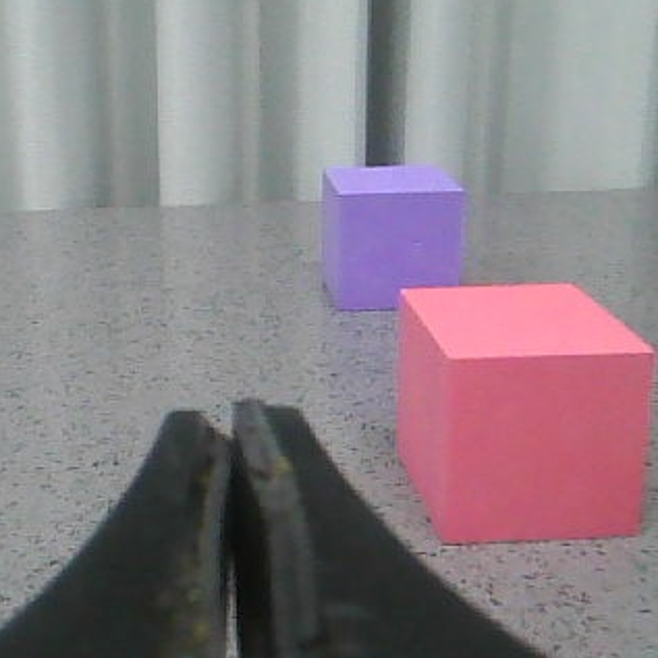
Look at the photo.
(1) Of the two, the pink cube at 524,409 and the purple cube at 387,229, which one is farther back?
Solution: the purple cube
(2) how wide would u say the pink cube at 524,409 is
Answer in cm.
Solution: 8.2 centimetres
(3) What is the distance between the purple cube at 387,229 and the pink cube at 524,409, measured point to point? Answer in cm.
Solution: 20.7 centimetres
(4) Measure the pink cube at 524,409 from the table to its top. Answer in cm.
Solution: 6.1 centimetres
